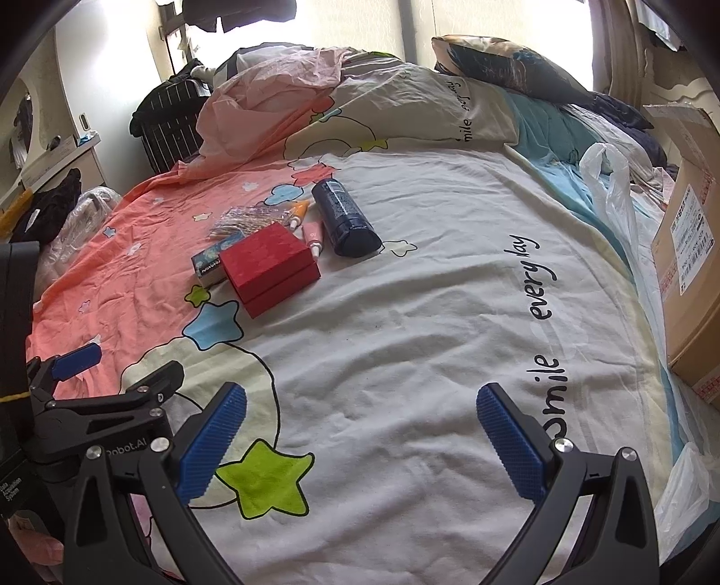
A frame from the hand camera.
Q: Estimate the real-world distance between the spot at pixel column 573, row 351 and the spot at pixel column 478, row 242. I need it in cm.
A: 13.6 cm
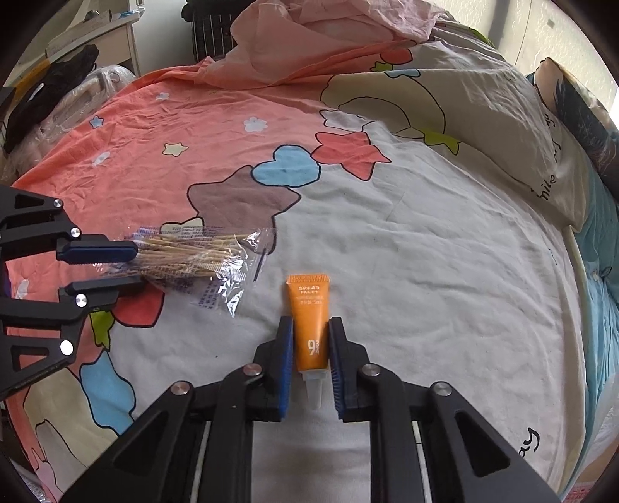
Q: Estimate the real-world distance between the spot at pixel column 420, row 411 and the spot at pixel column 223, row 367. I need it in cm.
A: 9.8 cm
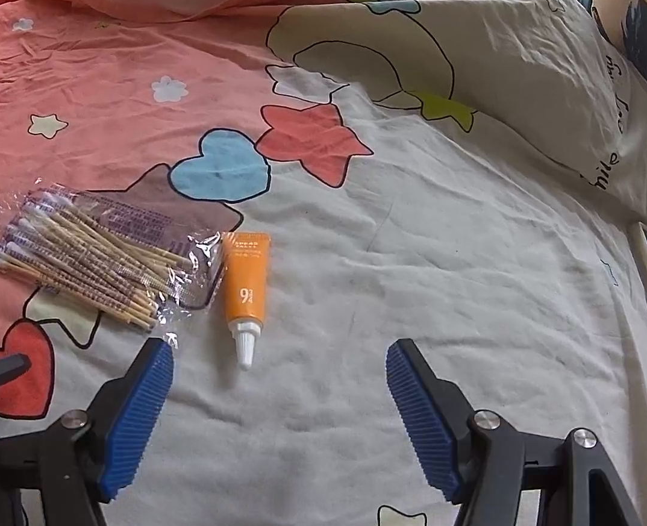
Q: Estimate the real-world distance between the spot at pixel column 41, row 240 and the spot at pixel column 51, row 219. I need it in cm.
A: 1.3 cm
